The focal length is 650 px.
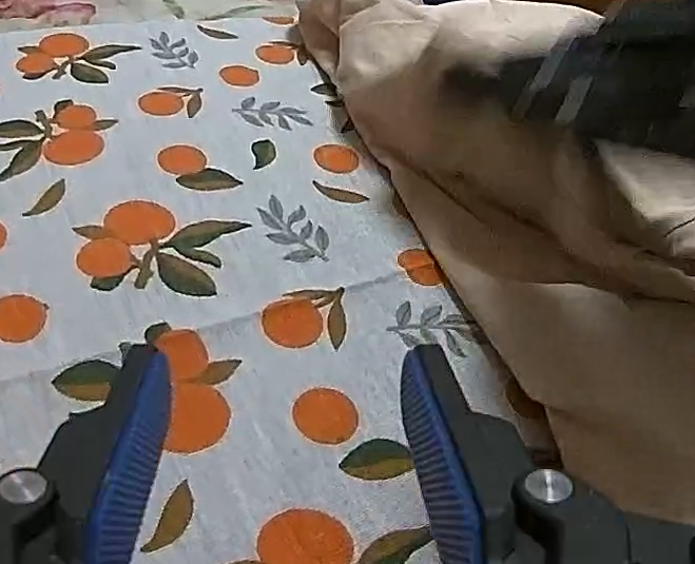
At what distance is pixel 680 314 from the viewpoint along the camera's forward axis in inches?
9.40

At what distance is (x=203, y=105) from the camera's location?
11.94 inches

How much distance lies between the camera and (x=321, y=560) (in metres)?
0.178

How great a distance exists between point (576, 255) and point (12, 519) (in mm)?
233

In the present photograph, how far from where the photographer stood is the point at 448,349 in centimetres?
24.1

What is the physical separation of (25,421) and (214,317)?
7.6 cm

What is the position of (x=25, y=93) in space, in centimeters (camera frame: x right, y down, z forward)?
(-15.7, -9.0, 28.0)

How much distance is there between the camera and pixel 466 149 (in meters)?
0.265

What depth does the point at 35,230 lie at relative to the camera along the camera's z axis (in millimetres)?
230

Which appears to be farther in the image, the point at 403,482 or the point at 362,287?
the point at 362,287

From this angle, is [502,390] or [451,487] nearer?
[451,487]

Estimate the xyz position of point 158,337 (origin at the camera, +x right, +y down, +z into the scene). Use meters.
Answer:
(-0.064, 0.020, 0.214)

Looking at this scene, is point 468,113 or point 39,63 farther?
point 39,63

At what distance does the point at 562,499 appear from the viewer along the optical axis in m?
0.080

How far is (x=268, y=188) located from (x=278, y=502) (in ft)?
0.457

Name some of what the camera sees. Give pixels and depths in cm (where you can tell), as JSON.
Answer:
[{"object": "orange-print sheet", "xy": [43, 233], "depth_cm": 23.0}, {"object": "beige garment", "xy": [600, 221]}]

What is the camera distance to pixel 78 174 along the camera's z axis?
25.5 cm

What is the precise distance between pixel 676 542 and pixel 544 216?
0.194 m
